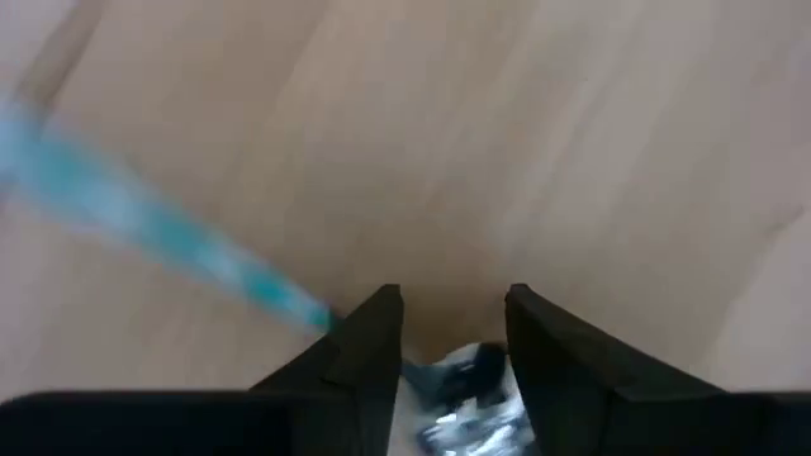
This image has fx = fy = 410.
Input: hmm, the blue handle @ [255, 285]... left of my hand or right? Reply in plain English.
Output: From what I can see, left.
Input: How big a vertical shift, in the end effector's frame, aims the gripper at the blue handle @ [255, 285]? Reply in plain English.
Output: Roughly 0.3 in up.
